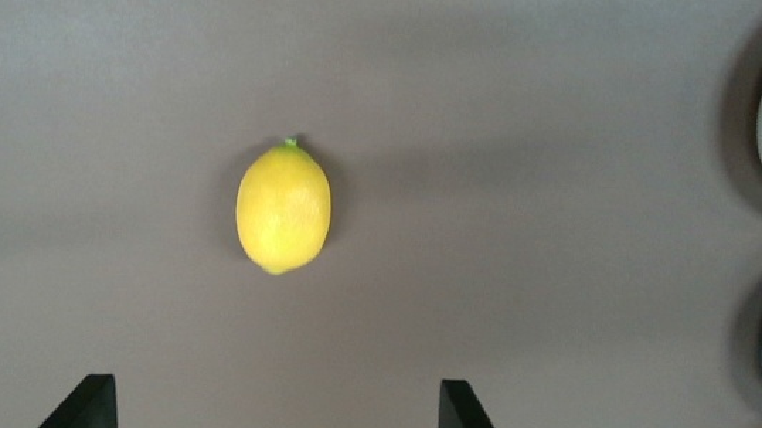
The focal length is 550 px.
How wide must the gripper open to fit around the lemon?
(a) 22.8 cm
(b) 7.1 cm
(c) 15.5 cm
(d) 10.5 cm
(b)
